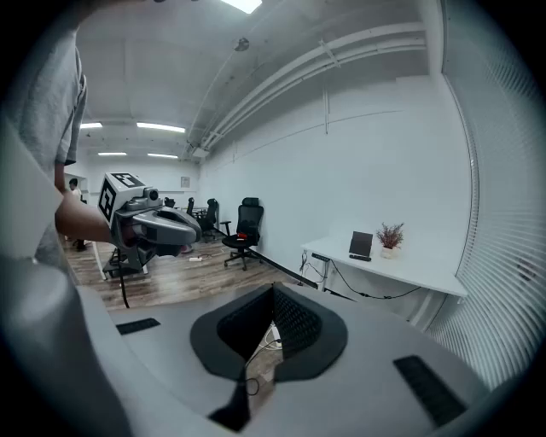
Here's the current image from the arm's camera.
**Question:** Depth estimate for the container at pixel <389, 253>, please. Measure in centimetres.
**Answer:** Roughly 76 cm.

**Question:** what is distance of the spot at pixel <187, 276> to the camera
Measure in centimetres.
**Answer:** About 155 cm from the camera.

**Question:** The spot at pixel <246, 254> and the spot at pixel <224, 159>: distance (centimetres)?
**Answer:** It comes to 289 cm.

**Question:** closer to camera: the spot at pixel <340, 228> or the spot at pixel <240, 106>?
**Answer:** The spot at pixel <340, 228> is the nearer one.

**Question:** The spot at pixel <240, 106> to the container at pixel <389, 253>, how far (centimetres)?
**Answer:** Best guess: 280 cm.

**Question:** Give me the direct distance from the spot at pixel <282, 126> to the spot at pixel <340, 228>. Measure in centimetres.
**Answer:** Roughly 181 cm in a straight line.

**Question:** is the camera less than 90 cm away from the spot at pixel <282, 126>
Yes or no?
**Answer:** No

